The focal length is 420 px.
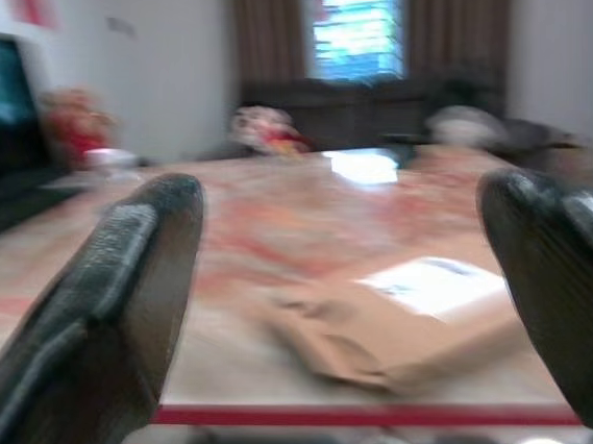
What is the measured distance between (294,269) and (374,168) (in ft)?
1.665

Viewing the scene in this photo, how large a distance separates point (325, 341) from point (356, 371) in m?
0.044

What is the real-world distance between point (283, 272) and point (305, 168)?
1.742 feet

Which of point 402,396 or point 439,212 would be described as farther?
point 439,212

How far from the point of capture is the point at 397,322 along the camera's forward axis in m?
0.336

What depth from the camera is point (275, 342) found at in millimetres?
347

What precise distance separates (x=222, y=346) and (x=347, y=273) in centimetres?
15.7

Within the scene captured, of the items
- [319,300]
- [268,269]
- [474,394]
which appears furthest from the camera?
[268,269]

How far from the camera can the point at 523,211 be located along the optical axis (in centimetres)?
7.9

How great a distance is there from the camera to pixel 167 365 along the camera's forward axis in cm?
7.4

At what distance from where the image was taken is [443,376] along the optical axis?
0.285 meters

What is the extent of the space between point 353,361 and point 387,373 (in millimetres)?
26

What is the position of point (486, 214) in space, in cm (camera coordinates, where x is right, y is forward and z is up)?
(4.3, 9.7, 0.2)

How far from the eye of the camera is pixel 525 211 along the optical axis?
0.079 meters

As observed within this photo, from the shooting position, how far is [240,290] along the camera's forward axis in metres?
0.436

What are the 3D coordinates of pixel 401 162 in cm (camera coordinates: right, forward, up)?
(22.3, 90.6, 12.8)

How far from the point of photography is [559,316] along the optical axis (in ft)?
0.240

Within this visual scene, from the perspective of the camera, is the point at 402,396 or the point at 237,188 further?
the point at 237,188

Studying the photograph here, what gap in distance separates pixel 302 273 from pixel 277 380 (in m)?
0.169

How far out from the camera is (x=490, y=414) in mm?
270

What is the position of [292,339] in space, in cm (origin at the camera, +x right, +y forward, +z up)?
(-0.4, 34.9, -9.6)

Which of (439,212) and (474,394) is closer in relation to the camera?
(474,394)

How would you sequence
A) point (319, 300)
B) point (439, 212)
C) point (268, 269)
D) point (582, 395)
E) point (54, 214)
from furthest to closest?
point (54, 214), point (439, 212), point (268, 269), point (319, 300), point (582, 395)
